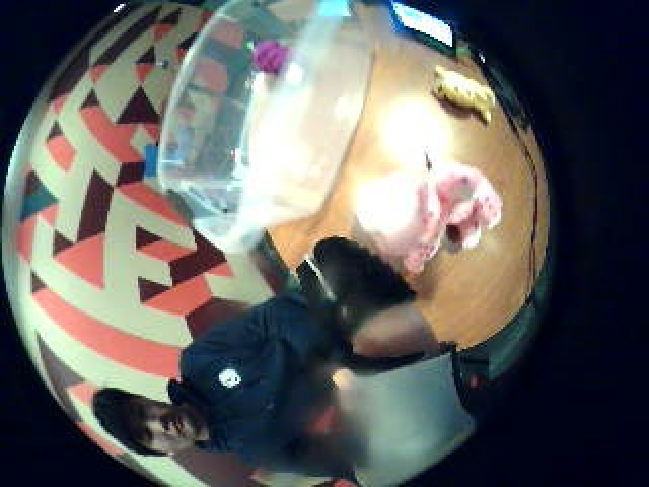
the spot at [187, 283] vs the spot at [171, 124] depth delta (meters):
0.836
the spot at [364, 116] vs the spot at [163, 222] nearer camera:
spot at [364, 116]
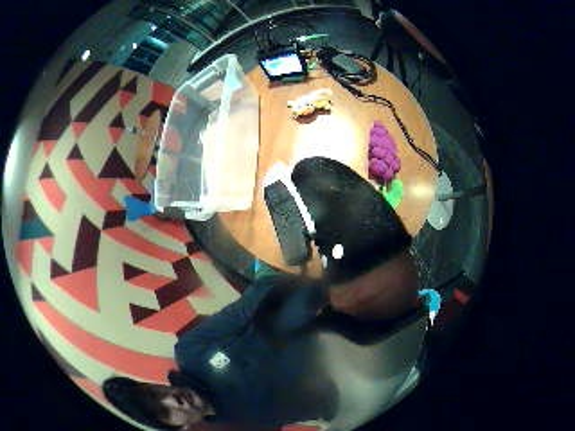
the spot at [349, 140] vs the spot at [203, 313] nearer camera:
spot at [349, 140]
